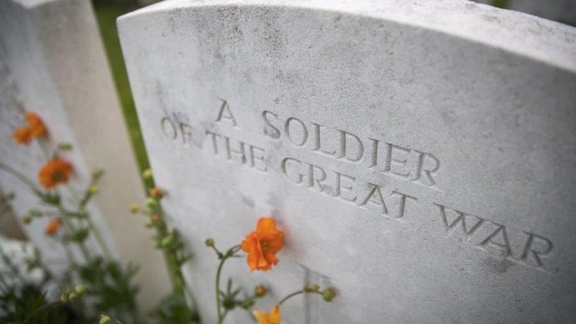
**Is the green flower stem @ x=176, y=268 more in the foreground than the carved letter @ x=459, y=221?**
No.

**Determine the distance from the green flower stem @ x=176, y=268 to the thin stem @ x=218, y=280. I need it in cm.**
About 10.4 centimetres.

**Need the closer of the orange flower @ x=263, y=245 and point x=483, y=185 to the camera.**
Point x=483, y=185.

**Find the distance between the carved letter @ x=459, y=221 and the orange flower @ x=263, y=245. I need it in cm.**
About 12.6 centimetres.

**I want the one farther from the camera, the thin stem @ x=218, y=280 or point x=107, y=198.**
Point x=107, y=198.

**What is the depth value of point x=546, y=131, in cm?**
About 26.2 centimetres.

